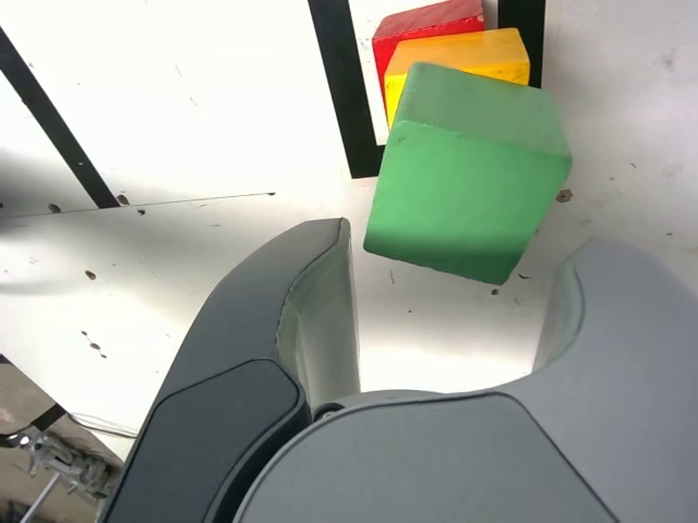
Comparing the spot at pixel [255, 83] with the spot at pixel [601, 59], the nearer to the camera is the spot at pixel [601, 59].
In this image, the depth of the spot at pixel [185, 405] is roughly 7 cm.
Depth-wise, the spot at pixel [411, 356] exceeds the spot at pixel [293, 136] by 10 cm.
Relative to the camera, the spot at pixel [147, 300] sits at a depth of 36 cm.
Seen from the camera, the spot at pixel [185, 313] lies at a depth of 36 cm.
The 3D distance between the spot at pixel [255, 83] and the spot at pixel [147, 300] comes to 23 cm.
